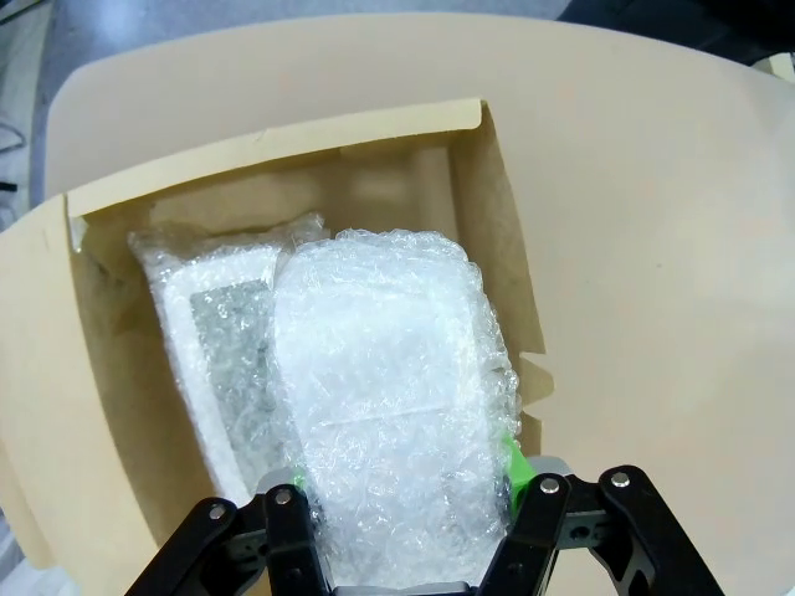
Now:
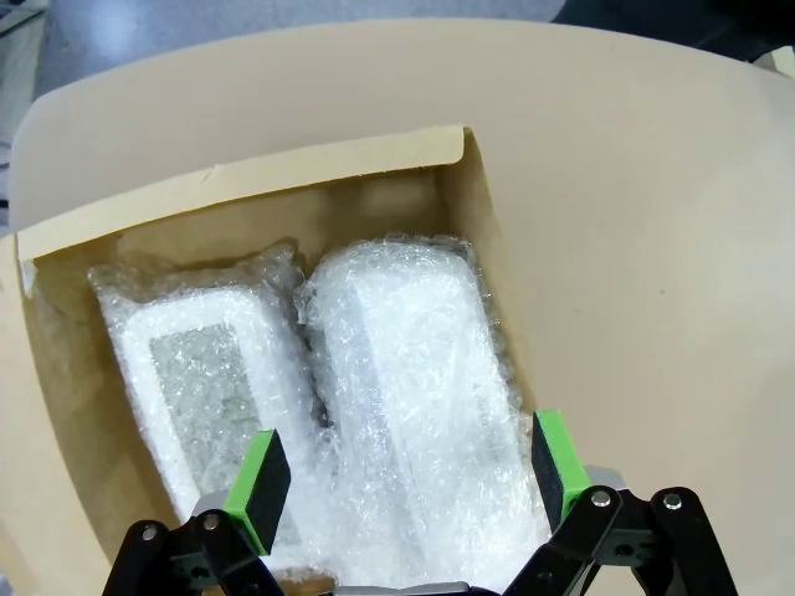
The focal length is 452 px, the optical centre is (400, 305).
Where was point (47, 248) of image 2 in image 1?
[96, 206]
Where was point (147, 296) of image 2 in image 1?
[188, 255]
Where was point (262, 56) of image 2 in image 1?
[294, 42]
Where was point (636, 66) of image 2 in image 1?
[635, 62]
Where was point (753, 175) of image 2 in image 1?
[742, 165]
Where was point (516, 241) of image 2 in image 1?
[523, 216]
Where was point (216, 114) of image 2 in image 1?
[250, 94]
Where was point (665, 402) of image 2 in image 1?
[658, 371]
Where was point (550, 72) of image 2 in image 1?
[556, 65]
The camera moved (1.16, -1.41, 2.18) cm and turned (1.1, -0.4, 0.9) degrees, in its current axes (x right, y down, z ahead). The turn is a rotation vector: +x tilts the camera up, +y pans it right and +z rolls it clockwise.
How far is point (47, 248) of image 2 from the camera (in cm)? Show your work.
In image 1: (96, 206)
Lens distortion: too large to triangulate
Estimated depth ≈ 13.5 cm
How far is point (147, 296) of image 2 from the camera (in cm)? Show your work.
In image 1: (188, 255)
Lens distortion: too large to triangulate
Estimated depth ≈ 17.0 cm
